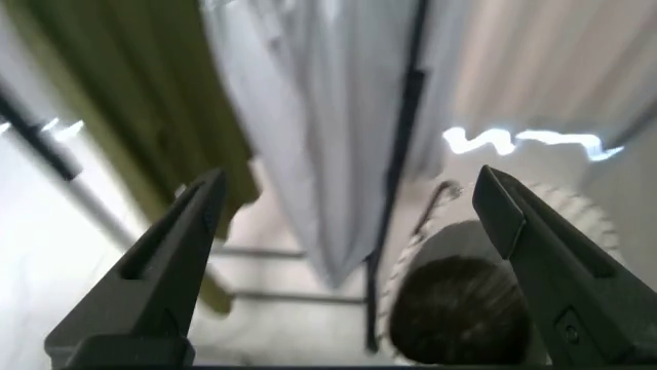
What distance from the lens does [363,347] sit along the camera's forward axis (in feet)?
3.080

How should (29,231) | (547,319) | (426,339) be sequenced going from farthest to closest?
(29,231) → (426,339) → (547,319)

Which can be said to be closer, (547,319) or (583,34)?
(547,319)

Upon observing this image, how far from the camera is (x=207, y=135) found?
21.48 inches

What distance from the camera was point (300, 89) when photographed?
0.362 metres

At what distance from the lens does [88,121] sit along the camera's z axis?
37.6 cm

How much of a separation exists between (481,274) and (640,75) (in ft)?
3.173

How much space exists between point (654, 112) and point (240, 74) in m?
1.585

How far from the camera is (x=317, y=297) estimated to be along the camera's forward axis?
1033 mm

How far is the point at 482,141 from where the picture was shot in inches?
57.51

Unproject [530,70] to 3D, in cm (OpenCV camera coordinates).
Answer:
(74.1, -41.4, 119.4)

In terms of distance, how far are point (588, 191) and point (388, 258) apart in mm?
851

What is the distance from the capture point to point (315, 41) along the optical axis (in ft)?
1.157

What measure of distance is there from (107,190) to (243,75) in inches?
50.02

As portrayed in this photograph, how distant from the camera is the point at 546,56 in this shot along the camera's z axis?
1146 mm

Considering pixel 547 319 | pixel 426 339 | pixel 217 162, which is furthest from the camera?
pixel 426 339

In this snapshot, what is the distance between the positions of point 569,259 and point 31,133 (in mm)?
859

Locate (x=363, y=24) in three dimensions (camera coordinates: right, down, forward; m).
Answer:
(0.044, -0.188, 0.389)

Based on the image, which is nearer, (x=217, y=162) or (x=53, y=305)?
(x=217, y=162)

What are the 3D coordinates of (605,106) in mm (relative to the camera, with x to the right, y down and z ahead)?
(1114, -312, 1308)

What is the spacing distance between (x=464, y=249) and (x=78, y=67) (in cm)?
88.8

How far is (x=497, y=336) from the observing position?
90.2 cm

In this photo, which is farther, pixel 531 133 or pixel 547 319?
pixel 531 133
